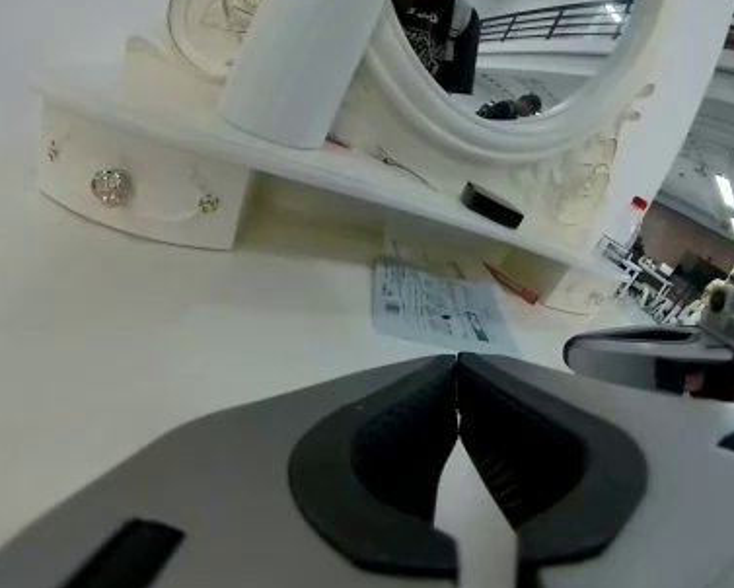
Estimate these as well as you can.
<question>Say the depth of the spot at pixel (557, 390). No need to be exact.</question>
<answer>0.07 metres</answer>
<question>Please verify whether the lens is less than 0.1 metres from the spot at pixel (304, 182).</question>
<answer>No</answer>
